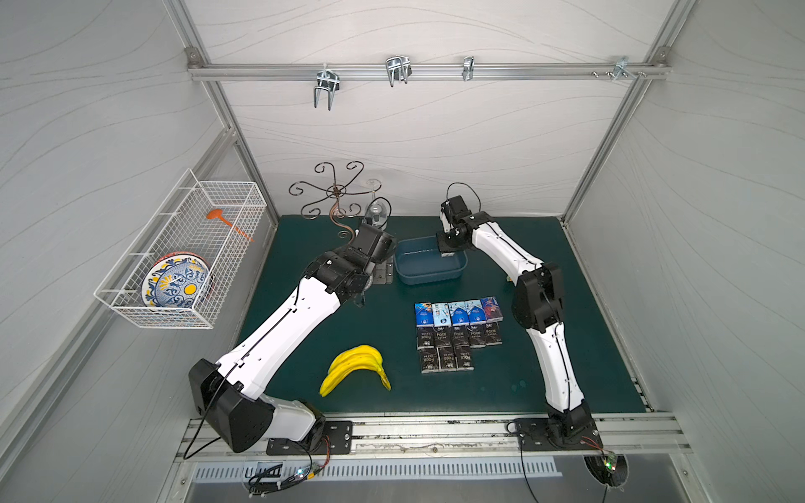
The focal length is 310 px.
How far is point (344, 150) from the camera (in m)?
1.042
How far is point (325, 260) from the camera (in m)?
0.516
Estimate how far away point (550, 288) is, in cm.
64.5
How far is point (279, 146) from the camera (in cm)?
101.3
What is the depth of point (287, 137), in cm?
99.4
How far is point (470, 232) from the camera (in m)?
0.752
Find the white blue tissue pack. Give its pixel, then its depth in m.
(442, 317), 0.932 m
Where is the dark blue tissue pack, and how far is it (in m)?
(423, 311), 0.944 m
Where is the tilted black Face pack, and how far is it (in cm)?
(447, 355), 86.3 cm
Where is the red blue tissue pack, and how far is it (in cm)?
(490, 304), 95.9 cm
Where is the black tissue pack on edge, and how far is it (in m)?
(429, 357), 0.856 m
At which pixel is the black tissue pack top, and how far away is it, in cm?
(493, 335), 90.5 cm
